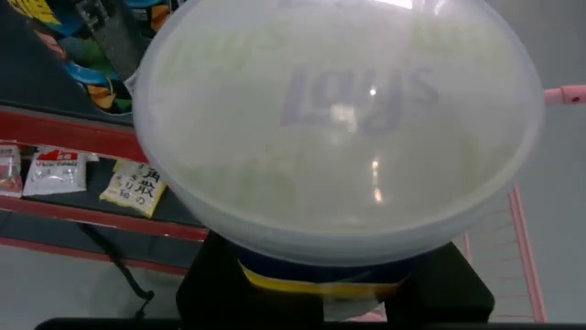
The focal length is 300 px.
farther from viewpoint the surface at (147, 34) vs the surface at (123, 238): the surface at (123, 238)
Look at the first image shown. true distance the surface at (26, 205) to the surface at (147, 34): 67 cm
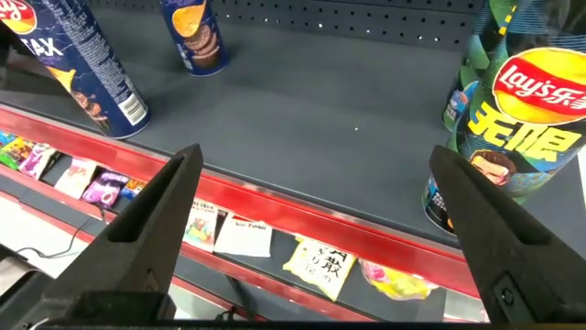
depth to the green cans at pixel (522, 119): 15 cm
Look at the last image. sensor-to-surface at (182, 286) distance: 111 cm
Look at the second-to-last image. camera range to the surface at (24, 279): 105 cm
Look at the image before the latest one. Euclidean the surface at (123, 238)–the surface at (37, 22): 101 cm
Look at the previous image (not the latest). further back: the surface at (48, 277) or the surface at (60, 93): the surface at (48, 277)
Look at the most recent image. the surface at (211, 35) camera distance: 41 cm
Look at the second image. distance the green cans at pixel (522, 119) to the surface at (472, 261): 9 cm
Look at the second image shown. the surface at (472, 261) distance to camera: 9 cm
